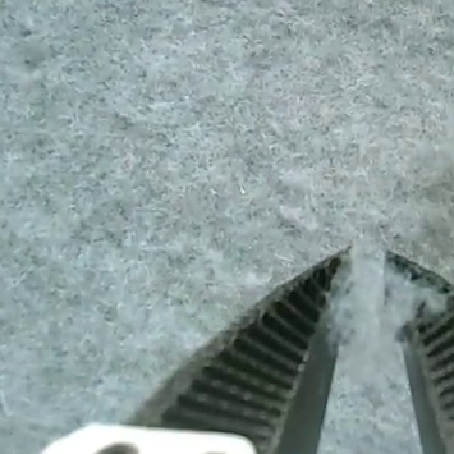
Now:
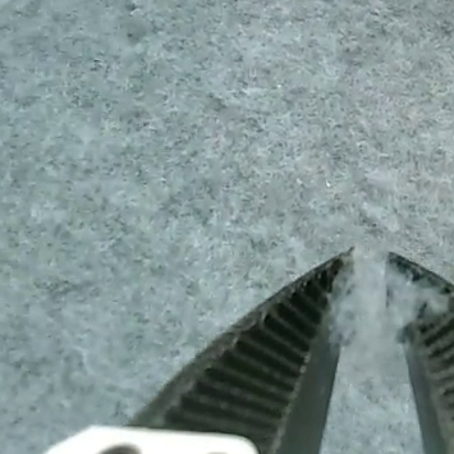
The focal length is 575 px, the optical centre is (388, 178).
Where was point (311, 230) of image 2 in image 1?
[228, 240]
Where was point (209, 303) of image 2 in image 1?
[129, 327]
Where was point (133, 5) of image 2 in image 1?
[28, 31]
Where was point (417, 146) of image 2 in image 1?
[331, 142]
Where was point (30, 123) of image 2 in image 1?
out of view
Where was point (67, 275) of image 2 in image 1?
out of view
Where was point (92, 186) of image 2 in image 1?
out of view
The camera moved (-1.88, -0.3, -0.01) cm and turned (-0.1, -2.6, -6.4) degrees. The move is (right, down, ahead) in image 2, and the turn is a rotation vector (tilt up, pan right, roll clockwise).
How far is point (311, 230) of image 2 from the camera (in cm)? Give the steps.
Same point in image 1: (228, 240)
Lens distortion: small
With the camera's turn undone = (228, 240) rotated by (0.1, 2.6, 6.4) degrees = (250, 222)
Disparity in x = 250 − 311 = -61 px
Pixels from centre = 250 − 388 = -138 px
Depth = (focal length × move right − pixels from centre × move ahead) ÷ disparity = (575 × (-1.88) − (-138) × (-0.01)) ÷ (-61) = (-1081 − 1.38) ÷ (-61) = -1082.38 ÷ (-61) = 17.7 cm
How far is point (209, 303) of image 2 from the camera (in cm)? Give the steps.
Same point in image 1: (129, 327)
Lens distortion: small
With the camera's turn undone = (129, 327) rotated by (0.1, 2.6, 6.4) degrees = (145, 295)
Disparity in x = 145 − 209 = -64 px
Pixels from centre = 145 − 388 = -243 px
Depth = (focal length × move right − pixels from centre × move ahead) ÷ disparity = (575 × (-1.88) − (-243) × (-0.01)) ÷ (-64) = (-1081 − 2.43) ÷ (-64) = -1083.43 ÷ (-64) = 16.9 cm
